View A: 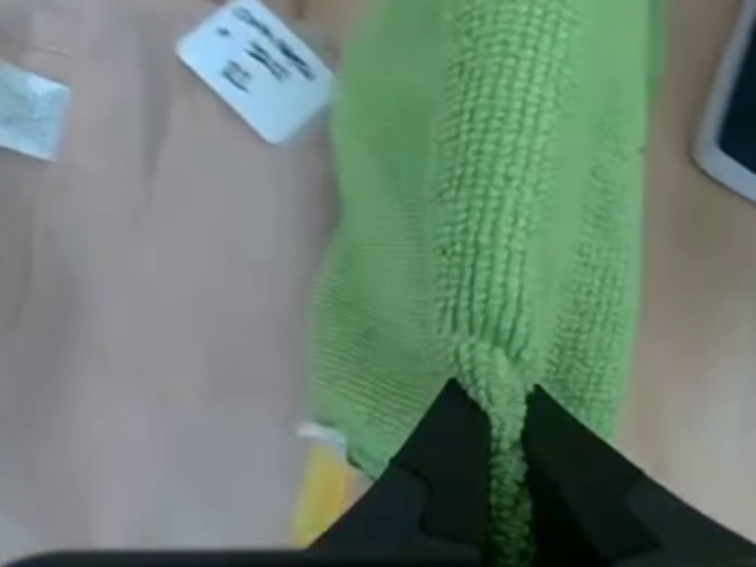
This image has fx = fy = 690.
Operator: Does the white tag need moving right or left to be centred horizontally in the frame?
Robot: right
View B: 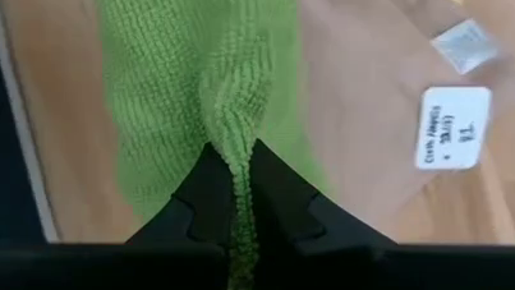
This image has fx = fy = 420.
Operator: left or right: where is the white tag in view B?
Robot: right
